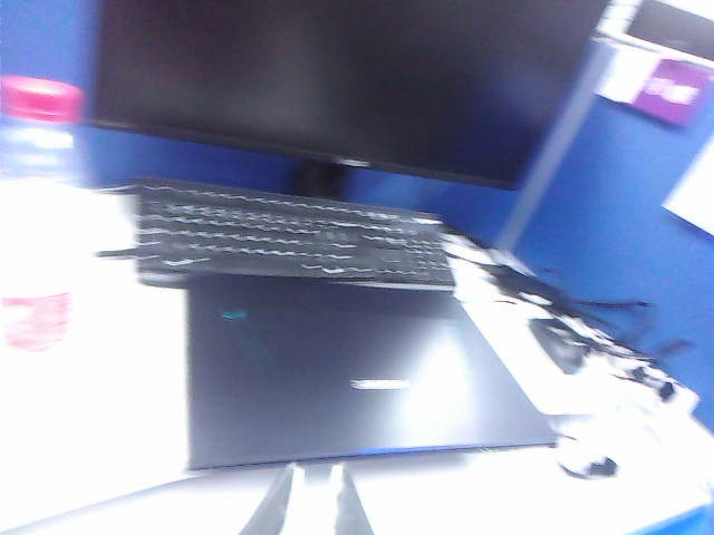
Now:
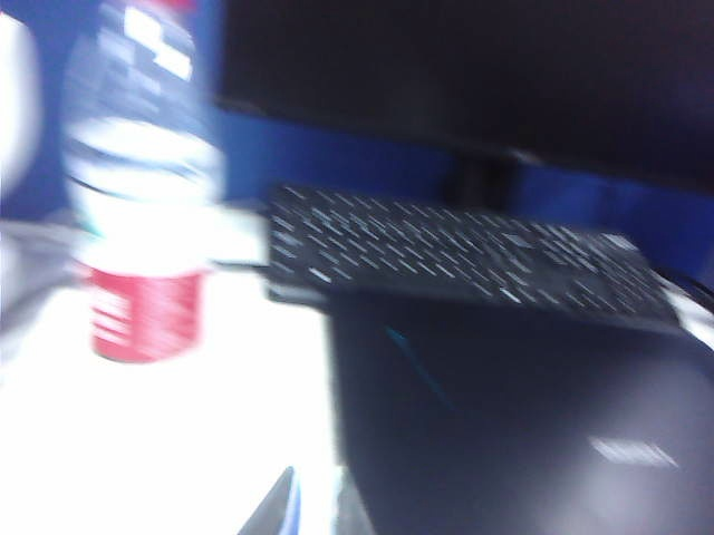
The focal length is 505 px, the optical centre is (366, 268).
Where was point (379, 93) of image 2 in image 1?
[228, 112]
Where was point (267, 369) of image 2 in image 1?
[138, 341]
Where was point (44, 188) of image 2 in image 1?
out of view
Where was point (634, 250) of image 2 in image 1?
[437, 225]
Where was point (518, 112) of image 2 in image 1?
[342, 129]
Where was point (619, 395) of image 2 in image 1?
[387, 346]
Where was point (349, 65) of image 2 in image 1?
[202, 90]
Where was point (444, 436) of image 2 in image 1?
[260, 383]
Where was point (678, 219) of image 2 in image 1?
[484, 194]
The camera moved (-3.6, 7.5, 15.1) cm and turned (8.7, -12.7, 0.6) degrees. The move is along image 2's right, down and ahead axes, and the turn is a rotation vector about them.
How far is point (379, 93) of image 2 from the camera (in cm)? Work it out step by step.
Same point in image 1: (228, 112)
Lens distortion: small
Corrected for the turn = (228, 112) rotated by (-8.7, 12.7, -0.6) degrees = (345, 198)
Disparity in y = 198 - 93 = 105 px
Pixels from centre = 198 - 268 = -70 px
Depth = (focal length * move down - pixels from centre * move ahead) / disparity = (505 * 7.5 - (-70) * 15.1) / 105 = (3787.5 - (-1057)) / 105 = 4844.5 / 105 = 46.1 cm
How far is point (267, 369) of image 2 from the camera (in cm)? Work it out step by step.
Same point in image 1: (138, 341)
Lens distortion: small
Corrected for the turn = (138, 341) rotated by (-8.7, 12.7, -0.6) degrees = (258, 415)
Disparity in y = 415 - 369 = 46 px
Pixels from centre = 415 - 268 = 147 px
Depth = (focal length * move down - pixels from centre * move ahead) / disparity = (505 * 7.5 - 147 * 15.1) / 46 = (3787.5 - 2219.7) / 46 = 1567.8 / 46 = 34.1 cm
